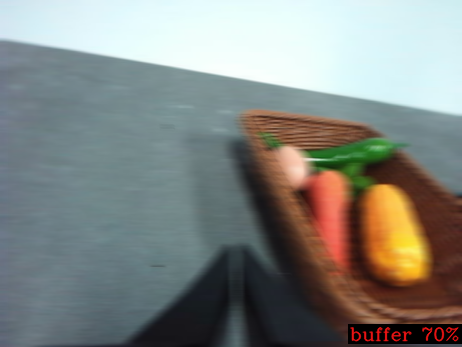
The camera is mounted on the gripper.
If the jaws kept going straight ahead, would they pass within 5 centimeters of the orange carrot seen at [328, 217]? no
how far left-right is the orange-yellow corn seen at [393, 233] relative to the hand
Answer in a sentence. Seen from the wrist camera, the orange-yellow corn seen at [393, 233] is offset from the fingertips by 12.9 centimeters to the right.
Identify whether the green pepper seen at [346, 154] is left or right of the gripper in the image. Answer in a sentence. Relative to the gripper, the green pepper seen at [346, 154] is on the right.
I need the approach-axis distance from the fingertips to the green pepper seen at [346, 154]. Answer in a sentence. In the pointing direction, the distance still to close between the jaws and the green pepper seen at [346, 154] is 28.8 centimeters.
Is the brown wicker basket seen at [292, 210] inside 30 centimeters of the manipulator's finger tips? yes
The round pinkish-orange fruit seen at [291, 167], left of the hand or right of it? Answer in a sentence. The lateral correction needed for the round pinkish-orange fruit seen at [291, 167] is to the right.
